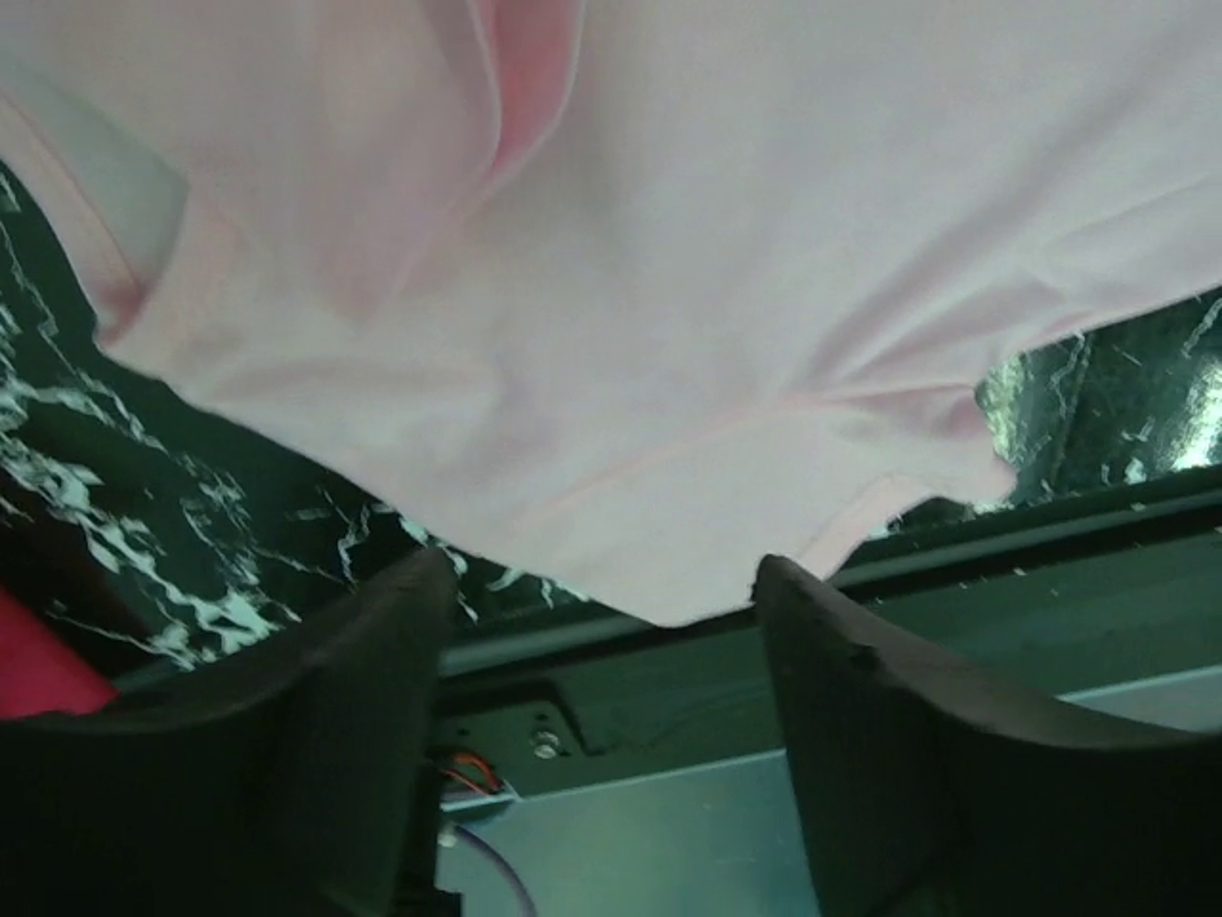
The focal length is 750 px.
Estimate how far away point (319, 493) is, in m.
0.262
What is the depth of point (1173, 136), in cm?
19.9
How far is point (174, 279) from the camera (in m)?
0.192
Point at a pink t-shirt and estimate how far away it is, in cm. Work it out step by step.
Position in the image: (642, 291)
Edges: (98, 312), (1138, 312)
Size in the image = 1138 − 98 = 1040 px
Real size ≈ 31.2 cm
Distance = focal length × real size / size in the image = 750 × 31.2 / 1040 = 22.5 cm
